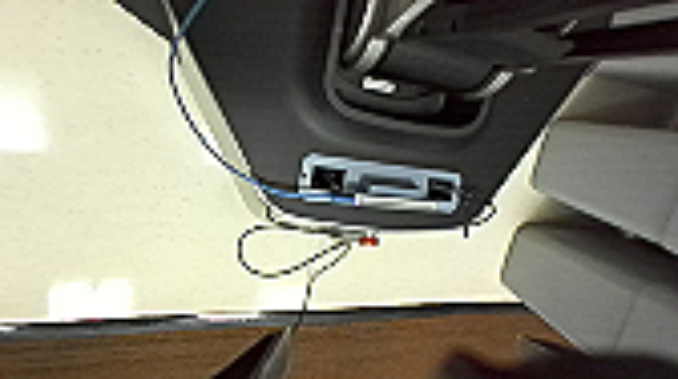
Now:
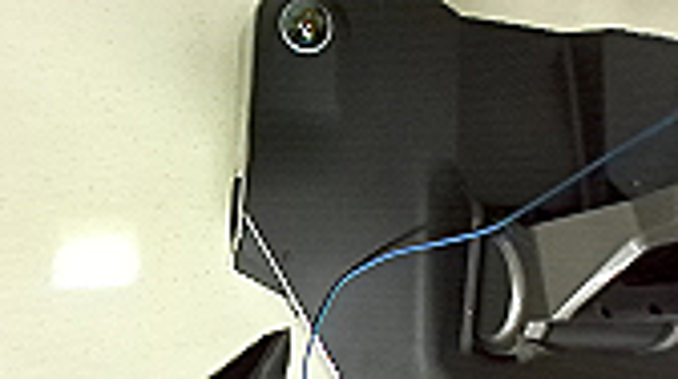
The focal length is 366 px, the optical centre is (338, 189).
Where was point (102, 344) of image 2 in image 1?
out of view
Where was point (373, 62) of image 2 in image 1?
out of view
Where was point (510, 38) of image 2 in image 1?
out of view
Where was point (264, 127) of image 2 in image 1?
out of view
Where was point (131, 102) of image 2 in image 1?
out of view
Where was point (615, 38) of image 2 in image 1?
out of view
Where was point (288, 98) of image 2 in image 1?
out of view
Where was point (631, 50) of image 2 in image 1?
out of view
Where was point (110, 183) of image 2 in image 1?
out of view
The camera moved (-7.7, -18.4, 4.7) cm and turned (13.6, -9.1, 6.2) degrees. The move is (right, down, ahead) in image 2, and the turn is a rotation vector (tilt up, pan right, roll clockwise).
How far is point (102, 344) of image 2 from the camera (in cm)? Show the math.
Same point in image 1: out of view, so can't triangulate
Depth ≈ 64.6 cm
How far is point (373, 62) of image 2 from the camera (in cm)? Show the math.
Same point in image 1: out of view, so can't triangulate
Depth ≈ 40.6 cm
